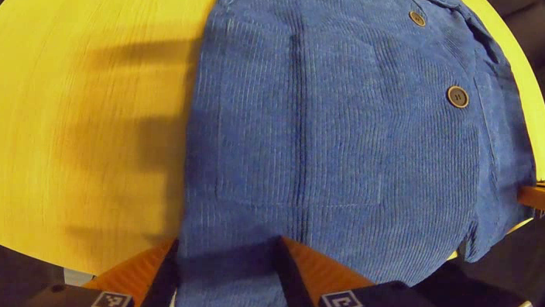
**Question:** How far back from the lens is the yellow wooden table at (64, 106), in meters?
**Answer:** approx. 0.128 m

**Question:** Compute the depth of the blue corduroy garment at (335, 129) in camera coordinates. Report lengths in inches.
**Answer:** approx. 6.3 in

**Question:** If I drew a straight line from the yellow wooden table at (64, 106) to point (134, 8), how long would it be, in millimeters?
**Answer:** approx. 107 mm

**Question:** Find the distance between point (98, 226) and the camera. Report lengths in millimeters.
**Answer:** approx. 129 mm

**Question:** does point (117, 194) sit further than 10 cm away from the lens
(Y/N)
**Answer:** Y

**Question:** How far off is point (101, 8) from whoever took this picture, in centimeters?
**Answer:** approx. 13.9 cm

